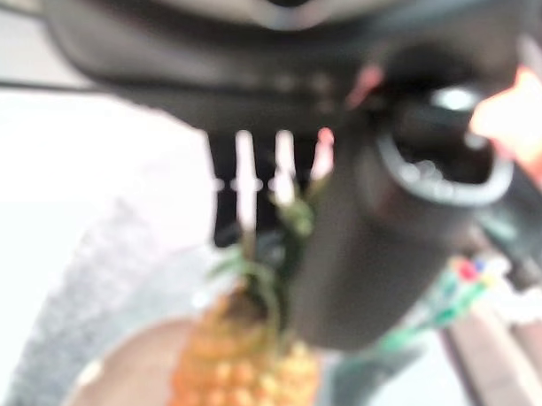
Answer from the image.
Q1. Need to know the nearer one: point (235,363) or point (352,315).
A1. point (352,315)

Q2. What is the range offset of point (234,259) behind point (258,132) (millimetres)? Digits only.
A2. 68

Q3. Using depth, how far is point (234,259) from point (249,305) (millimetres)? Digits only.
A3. 28

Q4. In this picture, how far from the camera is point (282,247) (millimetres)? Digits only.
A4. 131

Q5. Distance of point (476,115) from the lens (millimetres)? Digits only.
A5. 51

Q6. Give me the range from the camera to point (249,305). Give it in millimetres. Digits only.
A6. 145

